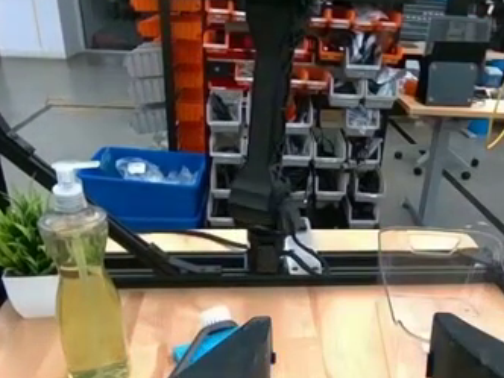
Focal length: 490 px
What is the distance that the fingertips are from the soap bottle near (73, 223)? Around 412 mm
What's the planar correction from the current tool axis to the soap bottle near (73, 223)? Left 223 mm and down 80 mm
